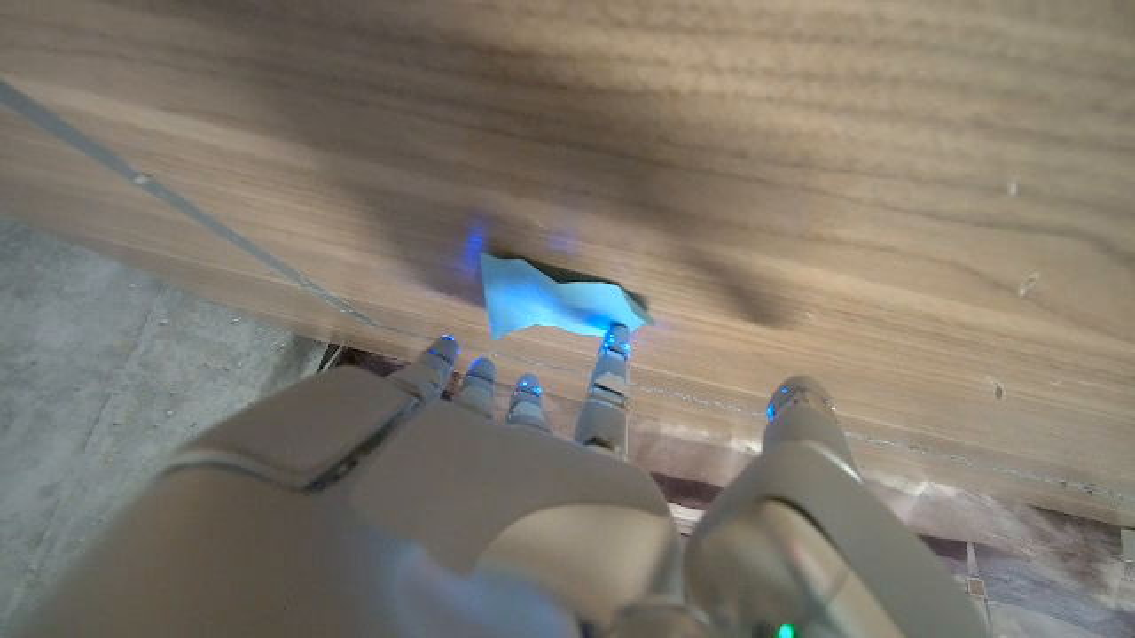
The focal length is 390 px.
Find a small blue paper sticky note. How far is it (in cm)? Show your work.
Location: (529, 300)
Opposite edges: (484, 297), (624, 292)
Size in the image = sqrt((624 - 484)**2 + (297 - 292)**2) = 140 px
Actual size ~ 6.0 cm
Distance from the camera = focal length * actual size / size in the image = 390 * 6.0 / 140 = 16.7 cm
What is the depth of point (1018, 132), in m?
0.063
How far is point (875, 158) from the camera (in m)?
0.074
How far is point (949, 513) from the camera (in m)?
0.627
